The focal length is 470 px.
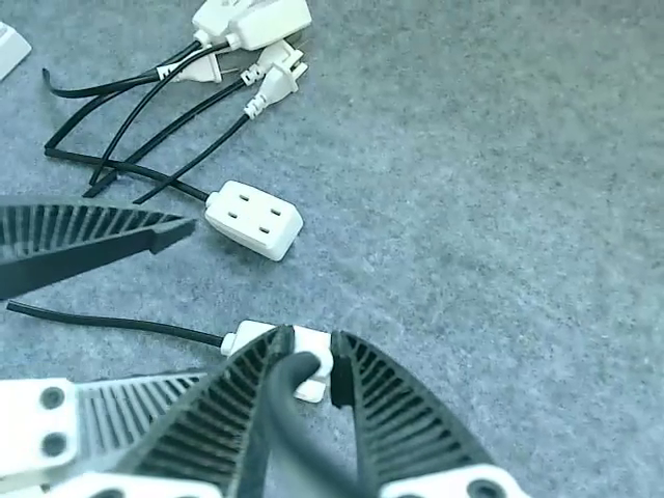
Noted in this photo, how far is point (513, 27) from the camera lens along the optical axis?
30.1 centimetres

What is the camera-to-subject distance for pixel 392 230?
25.7 cm

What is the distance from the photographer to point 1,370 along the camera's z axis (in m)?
0.253

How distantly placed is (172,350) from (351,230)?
0.375ft

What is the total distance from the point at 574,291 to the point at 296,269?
0.143 meters

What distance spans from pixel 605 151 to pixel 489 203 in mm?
72

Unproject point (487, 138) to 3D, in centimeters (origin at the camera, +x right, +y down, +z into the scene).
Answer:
(8.4, -6.5, 27.3)

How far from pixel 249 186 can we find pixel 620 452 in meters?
0.231

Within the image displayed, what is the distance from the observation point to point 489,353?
227 millimetres

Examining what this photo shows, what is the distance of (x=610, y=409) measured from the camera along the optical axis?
8.37 inches

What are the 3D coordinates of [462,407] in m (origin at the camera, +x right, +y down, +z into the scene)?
(0.056, 0.074, 0.220)

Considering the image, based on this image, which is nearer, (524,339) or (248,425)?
(248,425)

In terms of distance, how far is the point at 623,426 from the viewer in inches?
8.24

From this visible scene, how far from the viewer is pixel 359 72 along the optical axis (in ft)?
0.989

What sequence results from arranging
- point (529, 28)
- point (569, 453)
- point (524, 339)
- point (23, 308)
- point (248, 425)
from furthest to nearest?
1. point (529, 28)
2. point (23, 308)
3. point (524, 339)
4. point (569, 453)
5. point (248, 425)

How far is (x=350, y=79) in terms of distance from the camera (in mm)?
300

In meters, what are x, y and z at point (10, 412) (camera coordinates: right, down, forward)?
(-0.069, 0.034, 0.097)

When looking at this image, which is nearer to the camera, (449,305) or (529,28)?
(449,305)

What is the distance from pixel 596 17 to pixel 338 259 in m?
0.228

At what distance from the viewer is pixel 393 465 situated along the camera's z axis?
0.082 metres

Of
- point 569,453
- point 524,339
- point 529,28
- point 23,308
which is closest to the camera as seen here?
point 569,453

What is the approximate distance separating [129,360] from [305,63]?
21.0cm

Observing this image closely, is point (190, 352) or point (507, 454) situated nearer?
point (507, 454)
